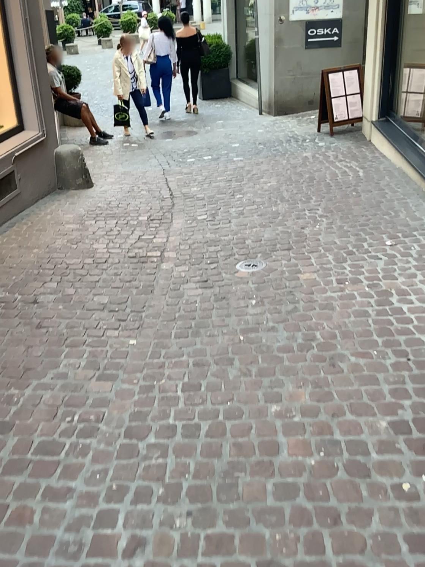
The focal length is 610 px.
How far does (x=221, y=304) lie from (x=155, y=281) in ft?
1.88

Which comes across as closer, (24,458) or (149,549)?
(149,549)

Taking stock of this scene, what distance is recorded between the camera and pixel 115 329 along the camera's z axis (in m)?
3.33

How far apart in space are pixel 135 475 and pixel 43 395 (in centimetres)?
72

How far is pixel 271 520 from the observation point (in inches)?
79.2

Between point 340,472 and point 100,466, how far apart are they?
34.6 inches

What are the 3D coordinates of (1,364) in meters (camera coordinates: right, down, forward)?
(-1.04, 0.40, 3.00)

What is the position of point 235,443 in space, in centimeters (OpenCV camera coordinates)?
(9, 62, 238)

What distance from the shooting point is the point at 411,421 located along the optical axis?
2.44 metres

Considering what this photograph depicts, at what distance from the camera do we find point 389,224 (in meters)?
4.59

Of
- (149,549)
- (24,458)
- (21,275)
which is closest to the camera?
(149,549)

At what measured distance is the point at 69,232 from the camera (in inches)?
190

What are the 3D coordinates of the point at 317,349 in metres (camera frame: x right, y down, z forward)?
(0.52, 0.32, 3.00)

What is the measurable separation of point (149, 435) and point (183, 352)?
664mm

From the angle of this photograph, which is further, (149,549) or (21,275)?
(21,275)

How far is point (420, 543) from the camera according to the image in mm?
1905

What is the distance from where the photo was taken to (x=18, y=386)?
2815 mm

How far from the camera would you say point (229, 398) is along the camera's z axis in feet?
8.77

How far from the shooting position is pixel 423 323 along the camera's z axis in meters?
3.16

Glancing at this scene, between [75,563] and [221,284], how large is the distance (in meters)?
2.15

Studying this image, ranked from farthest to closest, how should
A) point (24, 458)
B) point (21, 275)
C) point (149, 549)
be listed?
point (21, 275)
point (24, 458)
point (149, 549)

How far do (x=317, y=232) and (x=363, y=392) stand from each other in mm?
2090
